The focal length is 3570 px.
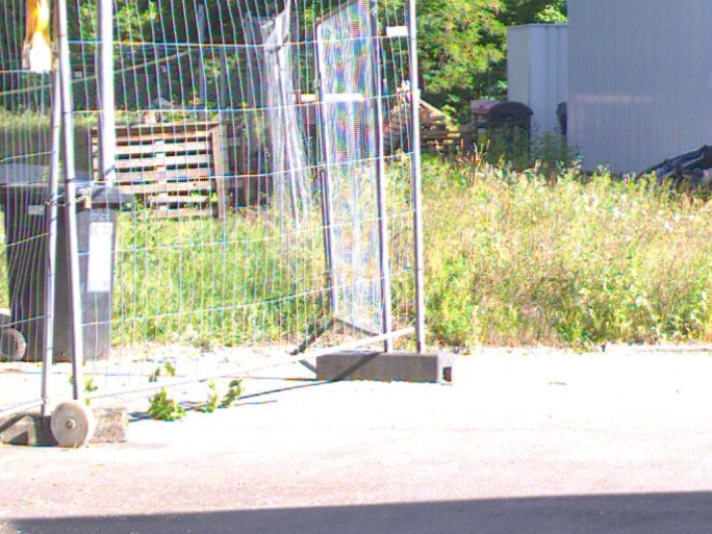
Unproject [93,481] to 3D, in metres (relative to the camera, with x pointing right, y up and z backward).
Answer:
(-1.02, -0.83, -14.01)

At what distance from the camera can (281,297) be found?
2236cm

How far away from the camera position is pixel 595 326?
21977 mm

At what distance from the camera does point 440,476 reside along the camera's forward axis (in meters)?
13.9

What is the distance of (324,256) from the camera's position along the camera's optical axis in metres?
23.1

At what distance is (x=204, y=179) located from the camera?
3020 centimetres

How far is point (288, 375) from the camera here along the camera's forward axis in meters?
18.6

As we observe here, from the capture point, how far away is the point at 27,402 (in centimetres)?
1701

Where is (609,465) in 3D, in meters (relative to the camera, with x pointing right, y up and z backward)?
(1.00, -0.78, -14.14)

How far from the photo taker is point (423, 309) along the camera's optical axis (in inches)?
869

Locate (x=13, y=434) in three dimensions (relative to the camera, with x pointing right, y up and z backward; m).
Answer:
(-1.46, -0.70, -15.34)

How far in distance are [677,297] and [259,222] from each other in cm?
430

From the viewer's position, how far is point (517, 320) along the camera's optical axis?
862 inches

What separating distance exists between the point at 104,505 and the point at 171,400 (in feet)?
11.9

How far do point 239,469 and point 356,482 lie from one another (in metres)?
0.67
